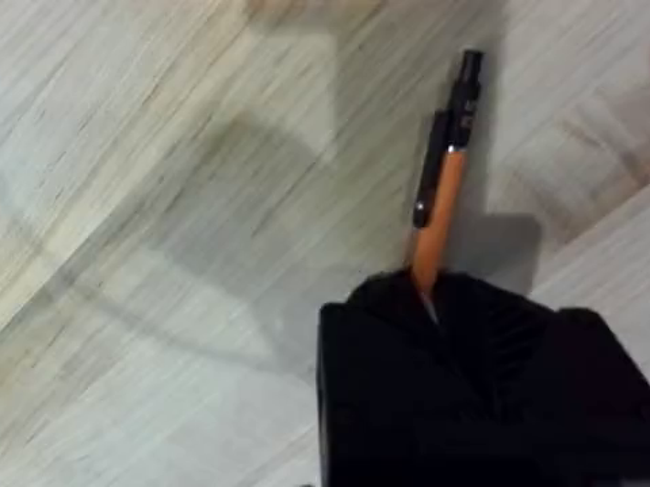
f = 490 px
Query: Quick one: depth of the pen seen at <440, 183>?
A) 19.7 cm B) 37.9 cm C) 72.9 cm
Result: A) 19.7 cm
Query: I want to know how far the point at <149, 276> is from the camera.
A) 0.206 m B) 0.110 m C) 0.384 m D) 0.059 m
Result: A) 0.206 m
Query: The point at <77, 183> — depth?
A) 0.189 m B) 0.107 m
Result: A) 0.189 m
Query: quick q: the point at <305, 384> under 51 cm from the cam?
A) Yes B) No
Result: A) Yes
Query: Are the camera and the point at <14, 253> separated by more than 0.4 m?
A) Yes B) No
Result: B) No
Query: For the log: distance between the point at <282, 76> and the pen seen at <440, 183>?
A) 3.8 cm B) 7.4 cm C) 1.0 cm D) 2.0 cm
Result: B) 7.4 cm
